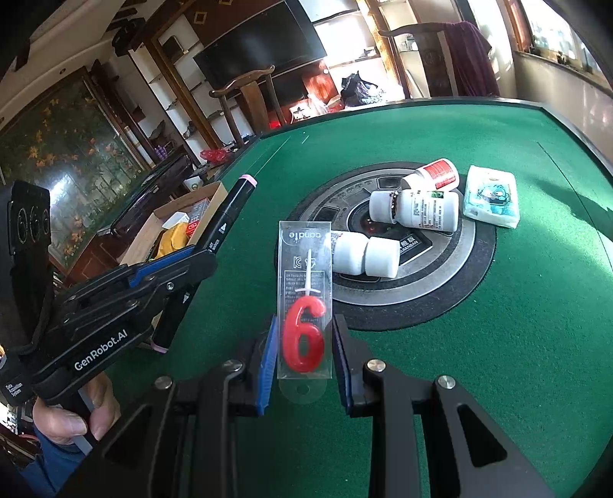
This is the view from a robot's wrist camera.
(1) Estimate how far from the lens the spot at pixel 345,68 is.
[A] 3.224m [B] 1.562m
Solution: [B] 1.562m
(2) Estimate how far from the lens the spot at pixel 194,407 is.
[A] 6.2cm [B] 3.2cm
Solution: [A] 6.2cm
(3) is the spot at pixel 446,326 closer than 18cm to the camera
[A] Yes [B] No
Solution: [A] Yes
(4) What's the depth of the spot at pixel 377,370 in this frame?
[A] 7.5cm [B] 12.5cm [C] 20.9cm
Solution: [A] 7.5cm
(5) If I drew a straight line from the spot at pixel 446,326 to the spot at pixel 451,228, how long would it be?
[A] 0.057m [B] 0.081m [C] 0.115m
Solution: [B] 0.081m
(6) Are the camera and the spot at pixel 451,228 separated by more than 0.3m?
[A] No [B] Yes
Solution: [A] No
